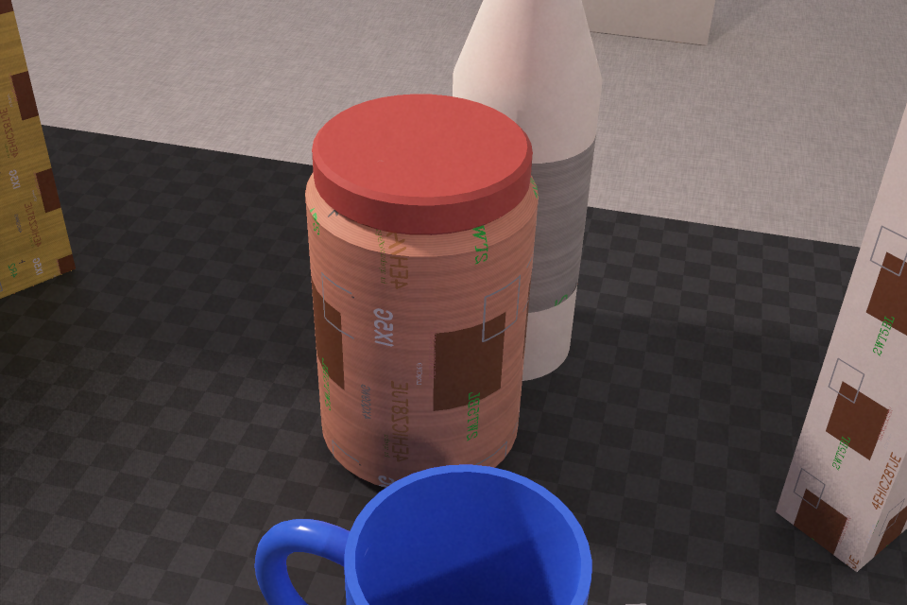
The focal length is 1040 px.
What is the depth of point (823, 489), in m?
0.396
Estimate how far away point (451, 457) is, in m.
0.408
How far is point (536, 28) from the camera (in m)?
0.387
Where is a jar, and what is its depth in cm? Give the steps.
Location: (420, 282)
Opposite edges: (313, 296), (530, 281)
Size in pixels = √((530 - 313)² + (296 - 281)²) = 218 px
Physical size ≈ 8.0 cm
Depth = focal length · physical size / size in pixels = 1040 · 8.0 / 218 = 38.2 cm
